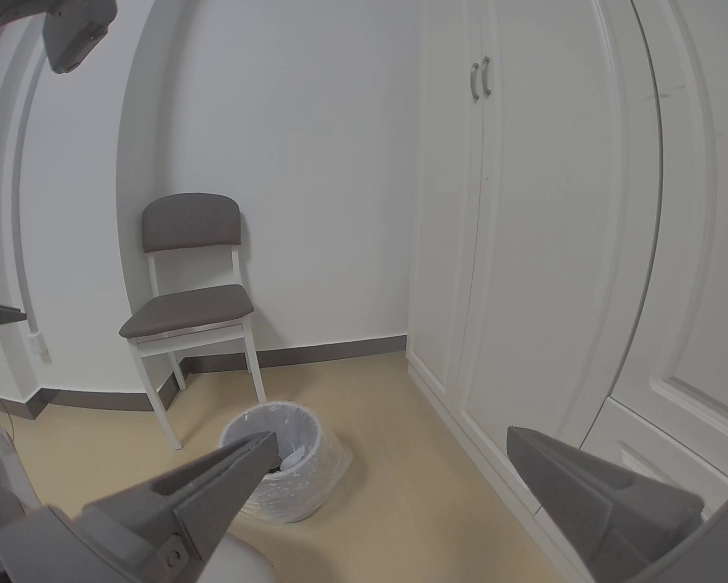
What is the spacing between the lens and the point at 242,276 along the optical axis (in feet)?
3.422

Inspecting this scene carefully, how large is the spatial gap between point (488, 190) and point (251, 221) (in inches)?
35.26

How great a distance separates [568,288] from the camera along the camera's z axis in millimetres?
336

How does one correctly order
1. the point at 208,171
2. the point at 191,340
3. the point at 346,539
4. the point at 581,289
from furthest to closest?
the point at 208,171 > the point at 191,340 > the point at 346,539 > the point at 581,289

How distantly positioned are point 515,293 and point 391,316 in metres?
0.841

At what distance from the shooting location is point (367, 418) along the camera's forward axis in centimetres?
84.3

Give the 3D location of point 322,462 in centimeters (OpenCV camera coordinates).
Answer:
(-9.3, 34.9, 44.4)

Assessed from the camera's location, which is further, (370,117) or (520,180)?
(370,117)

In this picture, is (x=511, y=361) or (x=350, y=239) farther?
(x=350, y=239)

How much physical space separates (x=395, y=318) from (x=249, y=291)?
722mm

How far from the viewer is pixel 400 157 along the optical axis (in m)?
1.067

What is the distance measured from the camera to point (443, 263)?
74.3 centimetres

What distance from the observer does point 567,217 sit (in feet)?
1.073

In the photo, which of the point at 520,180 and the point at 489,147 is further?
the point at 489,147

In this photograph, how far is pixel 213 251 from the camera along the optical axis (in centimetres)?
97.4

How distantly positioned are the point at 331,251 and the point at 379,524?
3.297ft

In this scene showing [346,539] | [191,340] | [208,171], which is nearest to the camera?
[346,539]

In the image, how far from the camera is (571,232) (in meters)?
0.324

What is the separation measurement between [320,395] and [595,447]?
0.929 meters

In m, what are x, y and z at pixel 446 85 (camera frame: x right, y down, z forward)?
(0.238, -0.644, 0.622)

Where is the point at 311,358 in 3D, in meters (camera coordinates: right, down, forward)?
(-0.270, 0.333, 1.221)

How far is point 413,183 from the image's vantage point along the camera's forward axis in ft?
3.649

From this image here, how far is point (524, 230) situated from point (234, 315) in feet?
2.429
